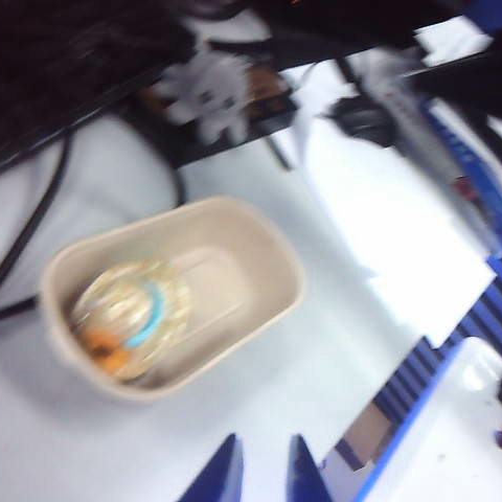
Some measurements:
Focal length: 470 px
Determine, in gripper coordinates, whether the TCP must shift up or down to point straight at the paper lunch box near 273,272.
It's down.
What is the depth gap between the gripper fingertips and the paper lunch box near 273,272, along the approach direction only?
The paper lunch box near 273,272 is 26.9 cm ahead.
